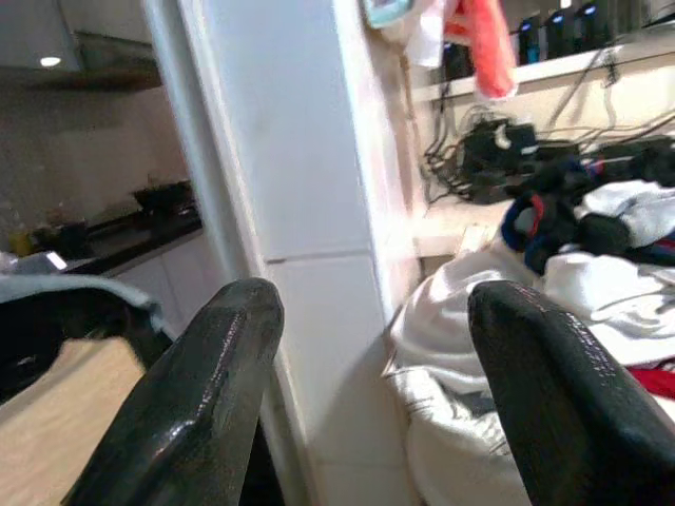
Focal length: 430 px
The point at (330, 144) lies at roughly 16.0 in from the camera.
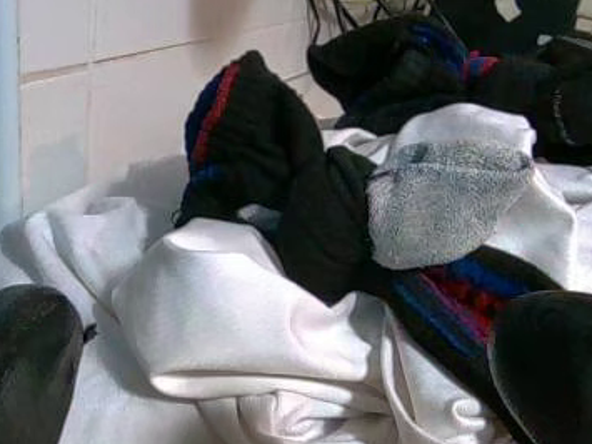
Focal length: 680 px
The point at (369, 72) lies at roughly 11.2 in from the camera.
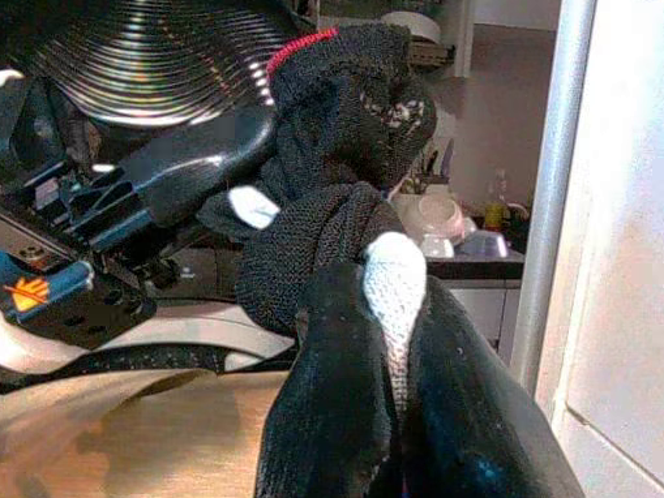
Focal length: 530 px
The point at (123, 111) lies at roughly 28.4 in from the camera.
